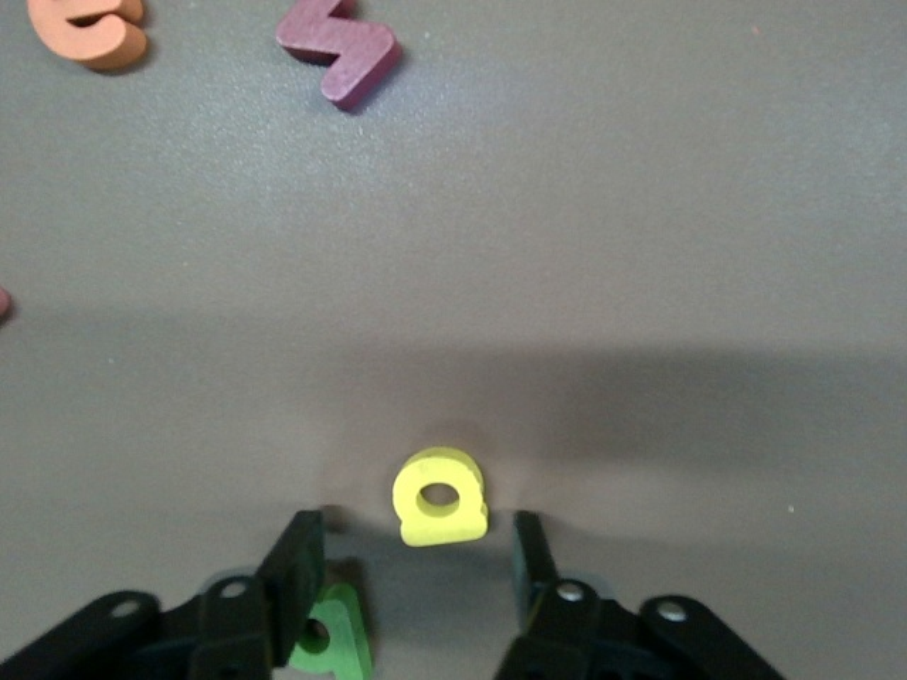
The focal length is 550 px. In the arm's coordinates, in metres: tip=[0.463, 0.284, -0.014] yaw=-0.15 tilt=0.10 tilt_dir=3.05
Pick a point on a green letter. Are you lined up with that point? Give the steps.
Green letter: pixel (332, 639)
Spot straight below the gripper: (420, 541)
Gap right in the picture ~ -0.025 m
Gap up in the picture ~ -0.025 m
Picture right, in the arm's axes = (cos(yaw), sin(yaw)) = (cos(-0.15), sin(-0.15)) = (0.989, -0.149)
Picture up, in the arm's axes = (-sin(yaw), cos(yaw)) = (0.149, 0.989)
Move = gap right * picture right + gap up * picture up = -0.025 * (0.989, -0.149) + (-0.025) * (0.149, 0.989) = (-0.028, -0.021) m
Target = tip + move = (0.463, 0.284) + (-0.028, -0.021) = (0.435, 0.263) m
Length of the move = sqrt((-0.028)**2 + (-0.021)**2) = 0.035 m
Lined up (within 0.02 m)? 0.035 >= 0.02, so no
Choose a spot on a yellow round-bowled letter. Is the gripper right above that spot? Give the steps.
Yellow round-bowled letter: pixel (441, 497)
Spot straight below the gripper: (420, 541)
Gap right in the picture ~ 0.007 m
Gap up in the picture ~ 0.016 m
Picture right, in the arm's axes = (cos(yaw), sin(yaw)) = (cos(-0.15), sin(-0.15)) = (0.989, -0.149)
Picture up, in the arm's axes = (-sin(yaw), cos(yaw)) = (0.149, 0.989)
Move = gap right * picture right + gap up * picture up = 0.007 * (0.989, -0.149) + 0.016 * (0.149, 0.989) = (0.009, 0.015) m
Target = tip + move = (0.463, 0.284) + (0.009, 0.015) = (0.472, 0.299) m
Length of the move = sqrt(0.009**2 + 0.015**2) = 0.017 m
Lined up (within 0.02 m)? 0.017 < 0.02, so yes
